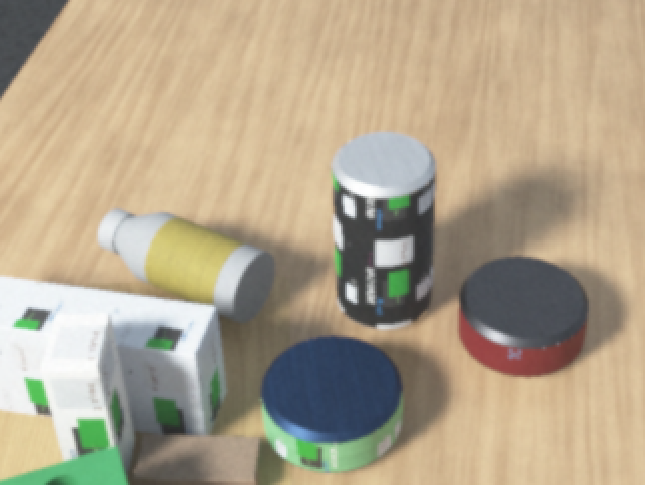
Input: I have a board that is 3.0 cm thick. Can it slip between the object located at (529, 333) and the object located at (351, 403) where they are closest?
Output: Yes.
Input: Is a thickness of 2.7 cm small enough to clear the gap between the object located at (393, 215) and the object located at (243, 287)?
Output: Yes.
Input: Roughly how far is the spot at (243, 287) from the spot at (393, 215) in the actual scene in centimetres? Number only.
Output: 11.9
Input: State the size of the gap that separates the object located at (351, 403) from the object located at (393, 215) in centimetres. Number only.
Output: 3.6
